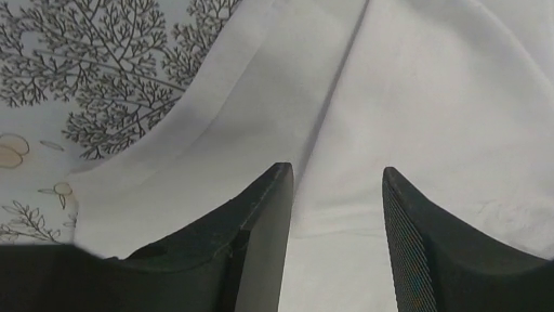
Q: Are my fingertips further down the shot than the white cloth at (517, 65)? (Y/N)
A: Y
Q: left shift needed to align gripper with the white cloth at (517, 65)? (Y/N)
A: N
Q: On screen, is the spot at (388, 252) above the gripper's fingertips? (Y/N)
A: N
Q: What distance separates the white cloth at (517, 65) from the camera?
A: 19.4 centimetres
